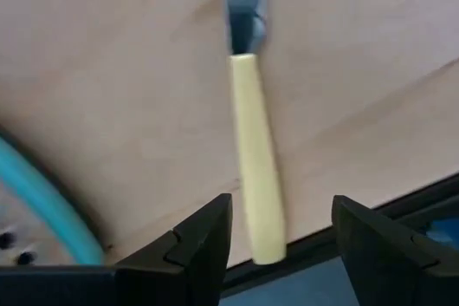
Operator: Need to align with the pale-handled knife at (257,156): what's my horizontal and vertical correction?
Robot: left 0.9 cm and up 1.3 cm
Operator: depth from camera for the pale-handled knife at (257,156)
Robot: roughly 12.7 cm
